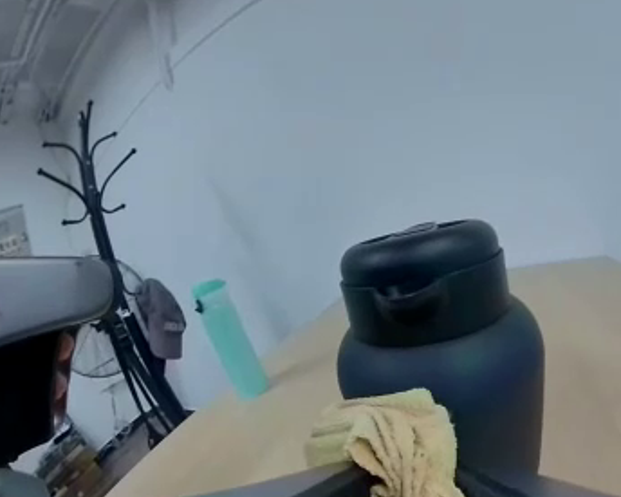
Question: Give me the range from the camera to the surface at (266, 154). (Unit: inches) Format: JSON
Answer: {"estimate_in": 52.2}

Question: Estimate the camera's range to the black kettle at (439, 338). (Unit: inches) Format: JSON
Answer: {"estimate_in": 4.3}

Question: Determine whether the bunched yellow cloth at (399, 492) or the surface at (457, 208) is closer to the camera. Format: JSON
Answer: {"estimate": "bunched yellow cloth at (399, 492)"}

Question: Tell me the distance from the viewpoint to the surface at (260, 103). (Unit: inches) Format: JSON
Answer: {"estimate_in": 52.2}

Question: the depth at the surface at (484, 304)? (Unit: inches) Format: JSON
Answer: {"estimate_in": 4.3}

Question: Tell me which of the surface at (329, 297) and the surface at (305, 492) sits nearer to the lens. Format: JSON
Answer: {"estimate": "surface at (305, 492)"}

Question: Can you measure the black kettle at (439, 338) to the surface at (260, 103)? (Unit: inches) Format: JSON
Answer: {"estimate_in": 56.6}

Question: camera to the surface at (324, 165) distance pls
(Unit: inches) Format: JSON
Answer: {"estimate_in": 46.8}

